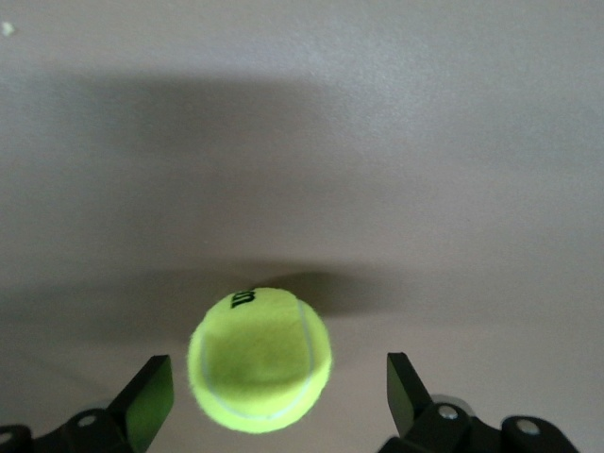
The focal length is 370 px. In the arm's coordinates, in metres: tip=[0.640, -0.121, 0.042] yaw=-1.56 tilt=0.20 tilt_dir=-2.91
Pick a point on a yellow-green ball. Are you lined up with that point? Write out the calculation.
Yellow-green ball: at (260, 360)
Going straight down, the gripper lands at: (280, 360)
Gap right in the picture ≈ -0.009 m
Gap up in the picture ≈ 0.007 m
Picture right, in the arm's axes = (cos(yaw), sin(yaw)) = (cos(-1.56), sin(-1.56)) = (0.011, -1.000)
Picture up, in the arm's axes = (-sin(yaw), cos(yaw)) = (1.000, 0.011)
Move = gap right * picture right + gap up * picture up = -0.009 * (0.011, -1.000) + 0.007 * (1.000, 0.011) = (0.007, 0.009) m
Goal = tip + move = (0.640, -0.121) + (0.007, 0.009) = (0.647, -0.112) m
Length of the move = sqrt(0.007^2 + 0.009^2) = 0.011 m
Lined up (within 0.02 m)? 0.011 < 0.02, so yes
